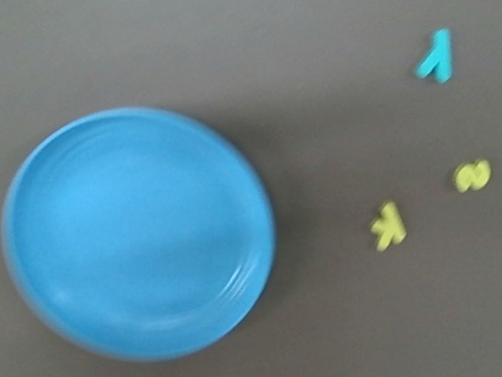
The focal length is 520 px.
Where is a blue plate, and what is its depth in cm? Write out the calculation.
Location: (138, 226)
Opposite edges: (44, 140), (231, 327)
Size in pixels = sqrt((231 - 44)^2 + (327 - 140)^2) = 264 px
Physical size: about 19.5 cm
Distance from the camera = focal length * physical size / size in pixels = 520 * 19.5 / 264 = 38.4 cm
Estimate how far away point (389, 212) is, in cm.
40.7
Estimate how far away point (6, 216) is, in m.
0.38
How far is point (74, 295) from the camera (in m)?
0.42
